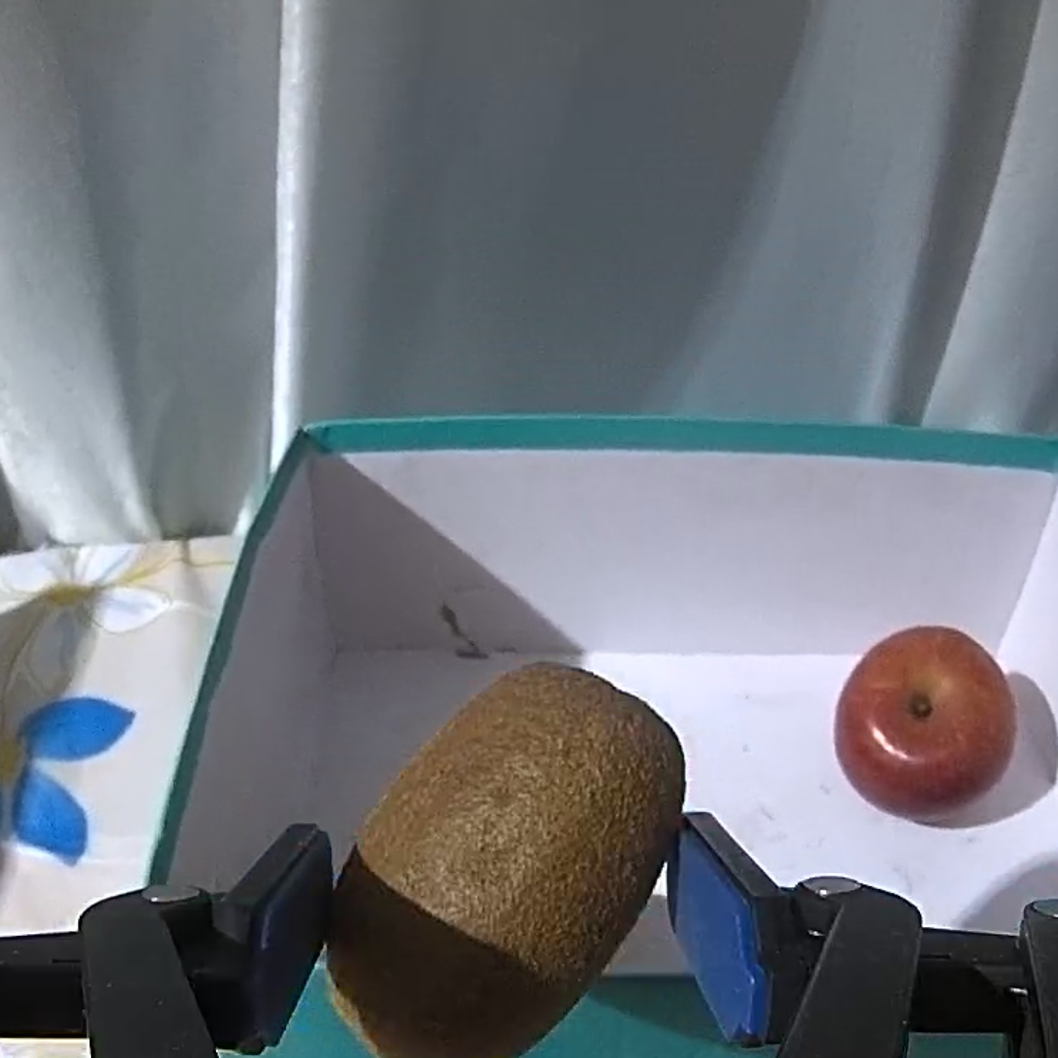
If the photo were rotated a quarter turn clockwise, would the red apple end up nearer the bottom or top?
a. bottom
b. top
a
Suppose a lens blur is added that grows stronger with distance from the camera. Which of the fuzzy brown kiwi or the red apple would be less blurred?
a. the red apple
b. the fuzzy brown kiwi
b
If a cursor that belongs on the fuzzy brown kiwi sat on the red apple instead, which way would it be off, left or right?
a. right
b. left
a
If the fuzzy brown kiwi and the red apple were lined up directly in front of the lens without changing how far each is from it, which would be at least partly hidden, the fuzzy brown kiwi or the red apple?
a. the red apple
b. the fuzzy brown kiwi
a
